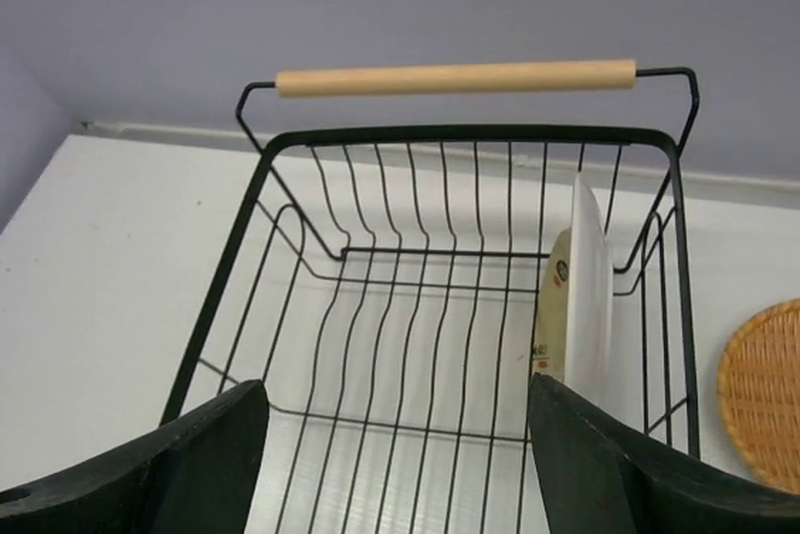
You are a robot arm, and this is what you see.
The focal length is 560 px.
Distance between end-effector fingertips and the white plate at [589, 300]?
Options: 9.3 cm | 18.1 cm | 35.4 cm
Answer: 18.1 cm
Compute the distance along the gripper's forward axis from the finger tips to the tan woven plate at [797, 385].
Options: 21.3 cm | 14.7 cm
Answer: 14.7 cm
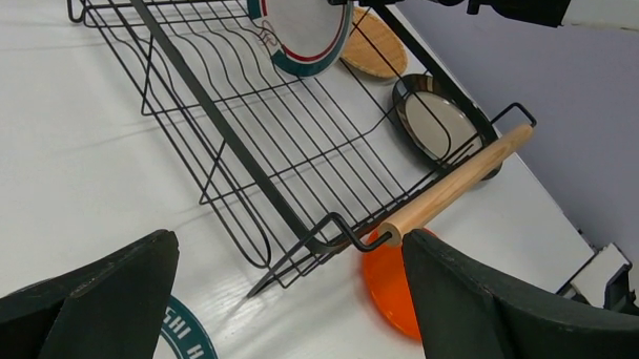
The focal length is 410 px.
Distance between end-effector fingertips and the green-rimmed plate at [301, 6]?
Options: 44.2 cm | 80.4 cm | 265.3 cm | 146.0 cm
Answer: 44.2 cm
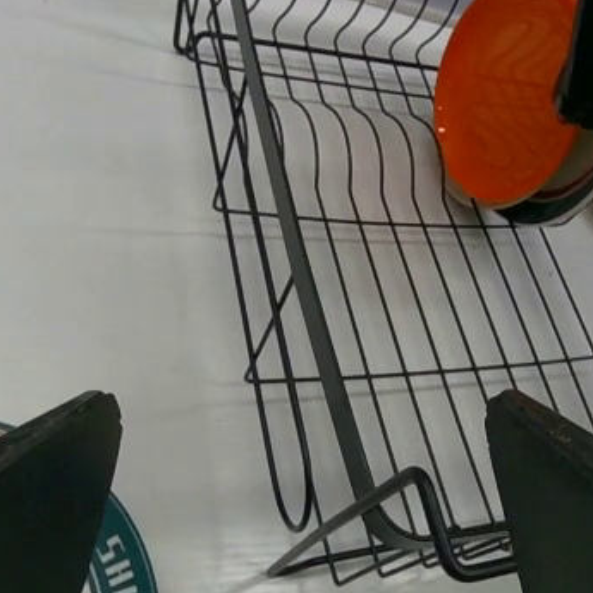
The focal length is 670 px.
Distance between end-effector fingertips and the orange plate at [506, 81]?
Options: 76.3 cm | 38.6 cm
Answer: 38.6 cm
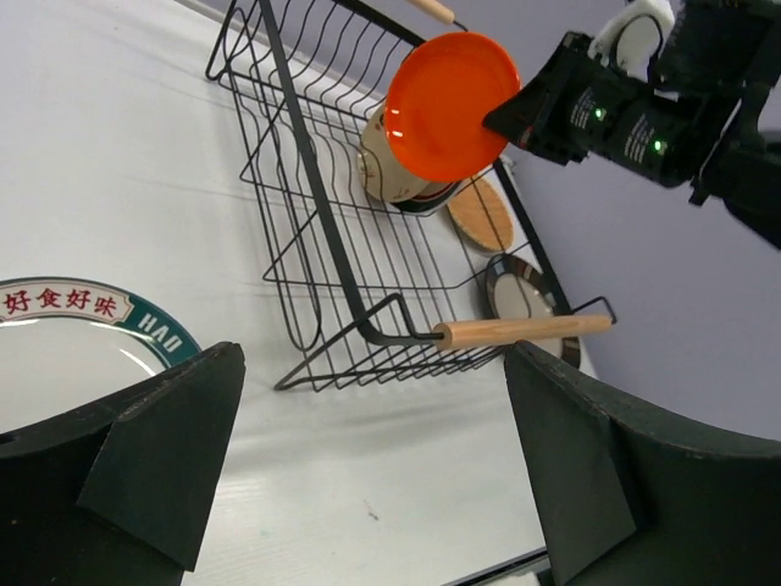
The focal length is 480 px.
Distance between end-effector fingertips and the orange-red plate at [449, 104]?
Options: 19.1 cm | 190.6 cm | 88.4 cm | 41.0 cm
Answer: 41.0 cm
